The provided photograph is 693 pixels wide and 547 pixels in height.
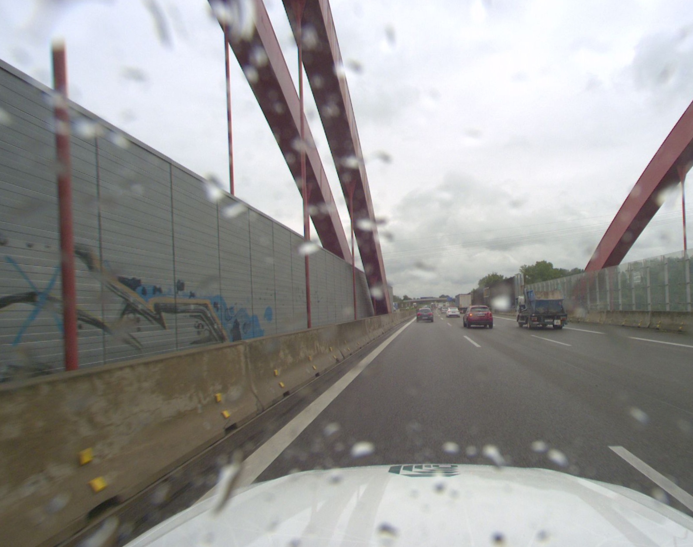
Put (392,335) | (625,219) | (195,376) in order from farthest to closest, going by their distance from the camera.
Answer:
1. (625,219)
2. (392,335)
3. (195,376)

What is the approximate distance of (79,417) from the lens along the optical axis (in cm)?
341

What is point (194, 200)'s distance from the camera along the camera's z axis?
1059cm

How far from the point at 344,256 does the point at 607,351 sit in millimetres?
22255

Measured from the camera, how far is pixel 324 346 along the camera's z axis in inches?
416

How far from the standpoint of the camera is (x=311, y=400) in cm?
700

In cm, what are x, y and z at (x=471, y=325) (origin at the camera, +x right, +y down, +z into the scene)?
(834, 339, 2685)

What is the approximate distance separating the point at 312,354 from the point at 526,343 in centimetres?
1006

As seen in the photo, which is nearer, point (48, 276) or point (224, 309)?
point (48, 276)

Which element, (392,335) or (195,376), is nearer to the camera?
(195,376)

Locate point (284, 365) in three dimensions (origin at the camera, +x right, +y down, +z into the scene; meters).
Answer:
(-1.05, 1.63, 7.73)

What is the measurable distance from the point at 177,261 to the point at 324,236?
20904mm

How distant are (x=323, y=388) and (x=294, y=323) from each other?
30.7 feet

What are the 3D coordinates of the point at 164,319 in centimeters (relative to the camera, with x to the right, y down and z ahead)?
(-349, 94, 902)

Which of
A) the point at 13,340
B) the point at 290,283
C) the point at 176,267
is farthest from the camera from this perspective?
the point at 290,283

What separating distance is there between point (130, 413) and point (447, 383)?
18.4 feet

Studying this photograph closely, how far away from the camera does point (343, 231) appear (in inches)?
1279

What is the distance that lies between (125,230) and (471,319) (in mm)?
22423

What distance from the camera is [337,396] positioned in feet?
24.0

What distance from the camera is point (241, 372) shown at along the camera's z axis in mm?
6003

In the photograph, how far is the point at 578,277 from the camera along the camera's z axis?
3508cm

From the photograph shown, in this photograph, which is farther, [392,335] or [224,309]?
[392,335]

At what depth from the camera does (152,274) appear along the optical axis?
879cm
